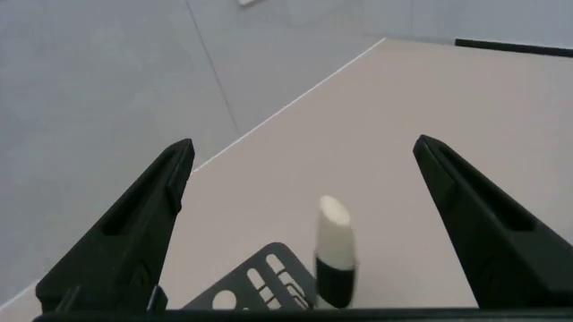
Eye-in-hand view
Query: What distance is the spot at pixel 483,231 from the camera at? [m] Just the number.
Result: 0.084
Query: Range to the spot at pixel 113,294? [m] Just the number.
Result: 0.064
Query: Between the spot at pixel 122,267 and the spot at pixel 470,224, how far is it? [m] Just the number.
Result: 0.098
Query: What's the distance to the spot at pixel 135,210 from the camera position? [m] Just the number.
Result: 0.087
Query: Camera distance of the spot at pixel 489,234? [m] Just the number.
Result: 0.081
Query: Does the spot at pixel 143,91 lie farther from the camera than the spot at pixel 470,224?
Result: Yes.
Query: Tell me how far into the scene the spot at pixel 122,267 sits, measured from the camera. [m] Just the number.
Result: 0.068
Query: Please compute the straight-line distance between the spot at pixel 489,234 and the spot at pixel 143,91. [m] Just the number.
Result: 0.415
